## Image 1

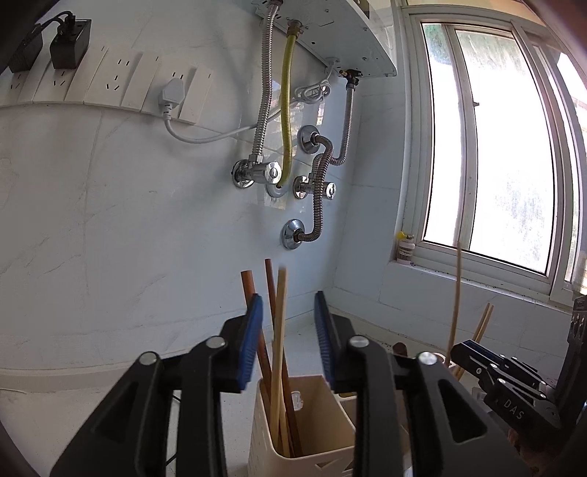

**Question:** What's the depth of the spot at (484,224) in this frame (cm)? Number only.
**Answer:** 47.1

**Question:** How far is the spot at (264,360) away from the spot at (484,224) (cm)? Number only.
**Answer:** 67.6

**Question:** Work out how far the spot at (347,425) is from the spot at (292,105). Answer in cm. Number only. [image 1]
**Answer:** 48.3

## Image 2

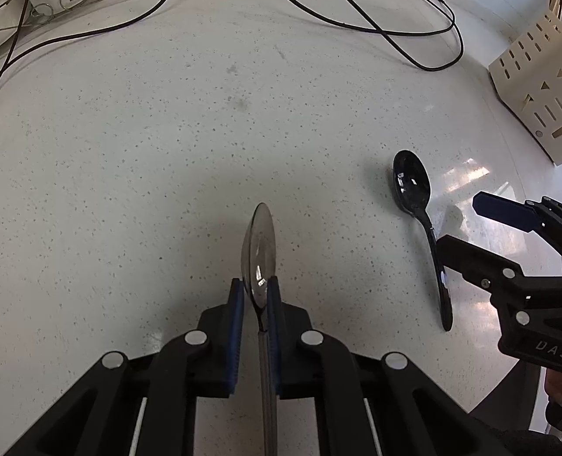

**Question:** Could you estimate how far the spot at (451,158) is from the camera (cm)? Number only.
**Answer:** 18.8

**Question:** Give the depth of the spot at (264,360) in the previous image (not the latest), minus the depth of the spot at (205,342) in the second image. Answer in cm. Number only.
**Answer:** 7.9

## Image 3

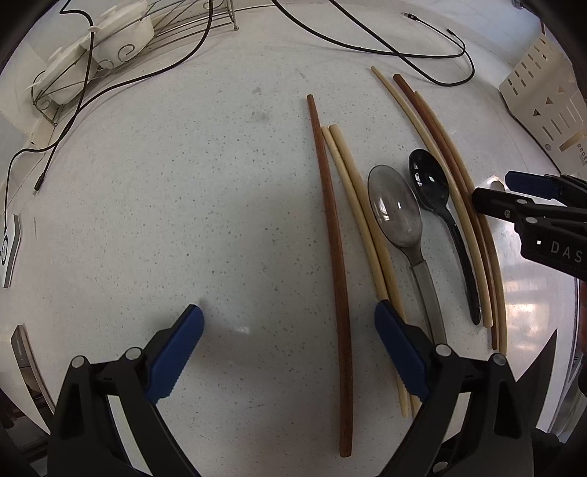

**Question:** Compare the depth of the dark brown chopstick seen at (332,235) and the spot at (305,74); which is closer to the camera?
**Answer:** dark brown chopstick seen at (332,235)

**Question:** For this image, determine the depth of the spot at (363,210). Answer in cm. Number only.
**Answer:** 12.7

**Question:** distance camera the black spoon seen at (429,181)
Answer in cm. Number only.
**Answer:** 12.0

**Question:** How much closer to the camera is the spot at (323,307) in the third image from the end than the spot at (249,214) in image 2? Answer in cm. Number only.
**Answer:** 3.7

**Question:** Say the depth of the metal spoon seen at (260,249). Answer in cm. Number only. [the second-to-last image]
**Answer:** 13.0

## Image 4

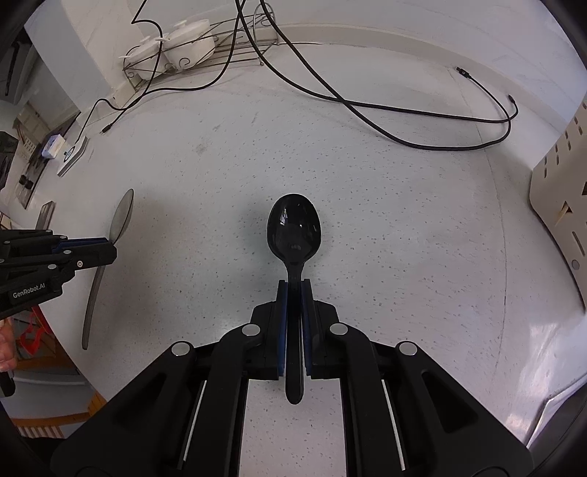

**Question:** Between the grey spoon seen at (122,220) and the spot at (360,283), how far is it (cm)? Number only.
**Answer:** 21.0

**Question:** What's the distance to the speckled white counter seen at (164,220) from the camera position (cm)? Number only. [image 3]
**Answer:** 12.7

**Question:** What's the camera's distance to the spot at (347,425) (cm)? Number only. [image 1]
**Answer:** 11.3

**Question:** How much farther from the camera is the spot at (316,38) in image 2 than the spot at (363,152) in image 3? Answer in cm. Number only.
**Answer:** 5.1

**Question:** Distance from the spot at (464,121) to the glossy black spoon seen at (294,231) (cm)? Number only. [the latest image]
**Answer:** 24.3

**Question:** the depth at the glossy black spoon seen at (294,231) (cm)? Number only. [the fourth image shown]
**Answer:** 13.3

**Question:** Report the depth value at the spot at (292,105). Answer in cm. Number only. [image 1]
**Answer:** 38.5

